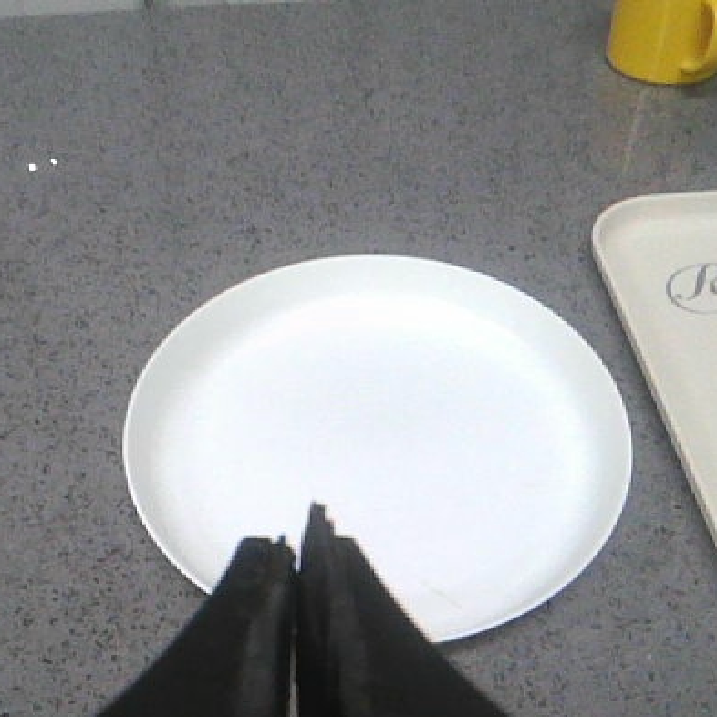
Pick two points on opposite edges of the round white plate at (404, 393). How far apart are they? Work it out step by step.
Actual span ≈ 18.5 cm
Edge pixels: (135, 385), (625, 492)
Span in the image = sqrt((625 - 135)^2 + (492 - 385)^2) = 502 px
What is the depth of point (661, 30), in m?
0.493
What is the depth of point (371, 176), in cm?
47.1
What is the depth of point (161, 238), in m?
0.444
